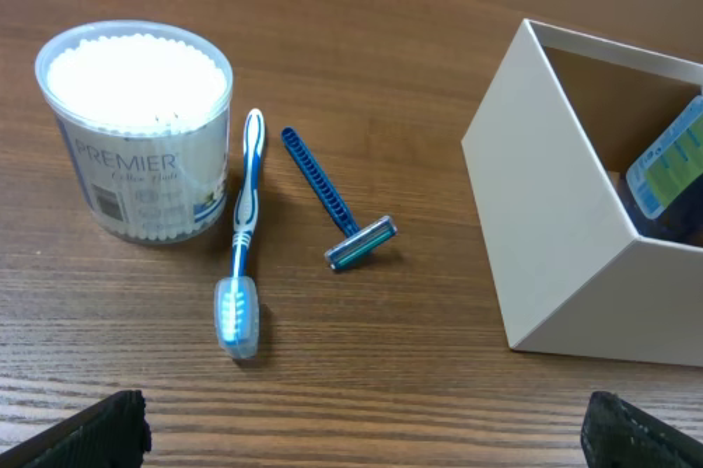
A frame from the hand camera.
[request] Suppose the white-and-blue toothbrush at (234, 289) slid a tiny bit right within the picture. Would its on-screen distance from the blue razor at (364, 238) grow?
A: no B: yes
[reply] A
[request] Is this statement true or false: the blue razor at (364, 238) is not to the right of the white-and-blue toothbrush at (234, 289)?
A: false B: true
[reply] A
